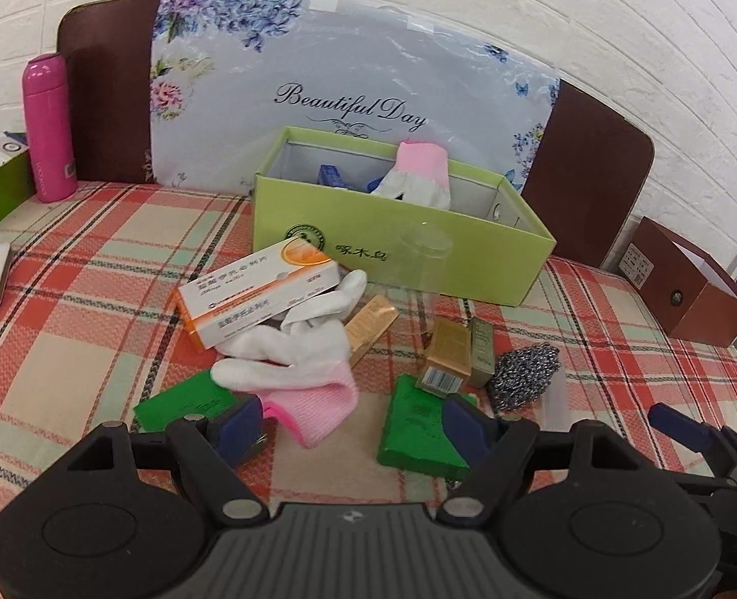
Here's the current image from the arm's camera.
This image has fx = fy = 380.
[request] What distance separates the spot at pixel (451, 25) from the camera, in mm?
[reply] I'd say 344 millimetres.
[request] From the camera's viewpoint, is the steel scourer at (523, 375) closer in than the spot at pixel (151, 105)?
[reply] yes
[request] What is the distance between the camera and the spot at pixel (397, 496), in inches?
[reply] The camera is 8.1 inches from the spot at pixel (397, 496).
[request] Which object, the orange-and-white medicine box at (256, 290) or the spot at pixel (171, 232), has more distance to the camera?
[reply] The spot at pixel (171, 232) is deeper.
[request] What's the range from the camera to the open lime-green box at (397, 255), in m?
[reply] Depth: 0.311 metres.
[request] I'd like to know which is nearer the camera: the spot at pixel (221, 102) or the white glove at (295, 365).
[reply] Closer: the white glove at (295, 365)
